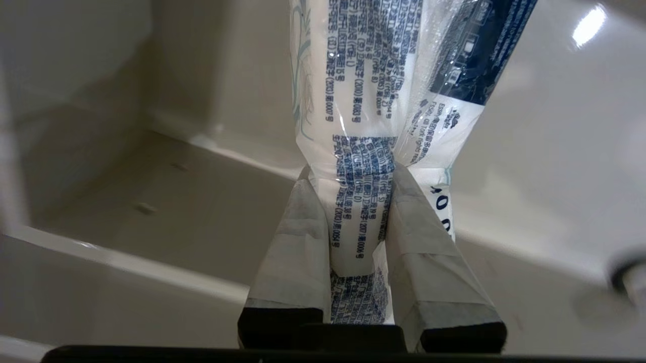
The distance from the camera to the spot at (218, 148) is 341 mm.
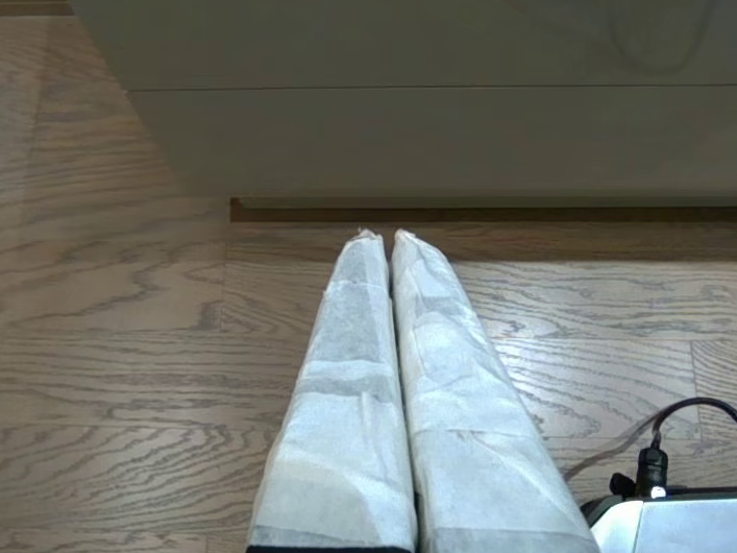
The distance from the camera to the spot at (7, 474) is 856 mm.
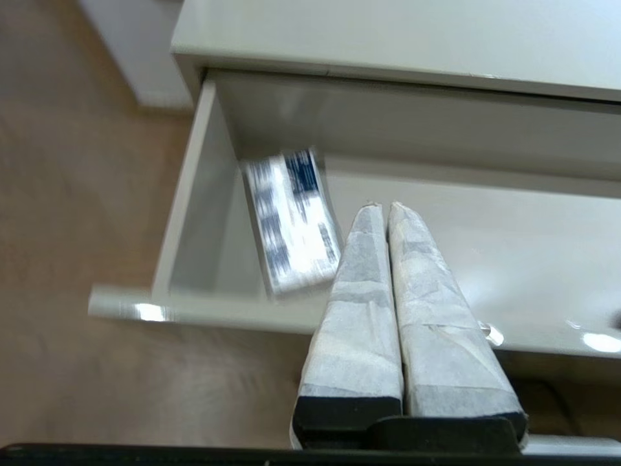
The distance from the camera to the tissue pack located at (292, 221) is 573 mm.
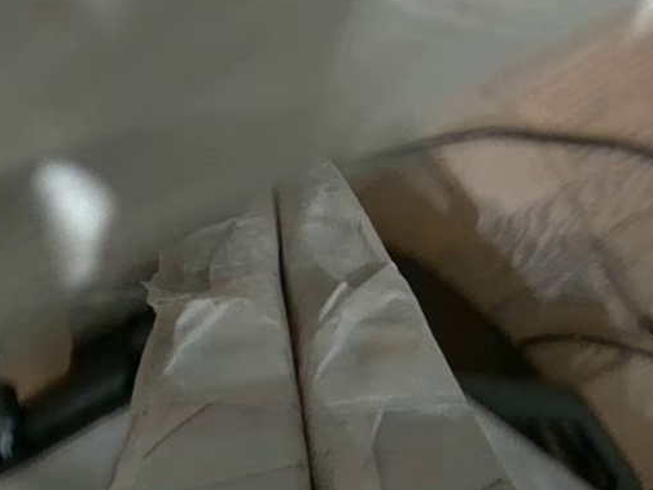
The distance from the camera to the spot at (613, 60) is 718 mm.
